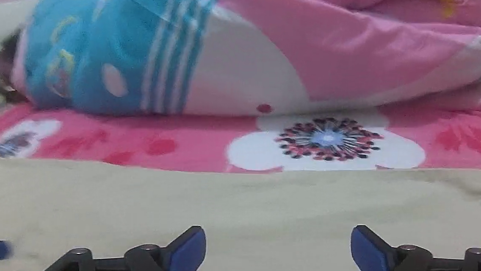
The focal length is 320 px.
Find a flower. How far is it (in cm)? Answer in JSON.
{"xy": [337, 140], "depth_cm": 42.2}
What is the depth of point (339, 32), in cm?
39.0
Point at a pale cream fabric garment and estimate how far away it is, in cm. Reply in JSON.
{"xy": [278, 232], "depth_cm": 24.5}
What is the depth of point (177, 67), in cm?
44.4
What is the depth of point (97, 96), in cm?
53.2
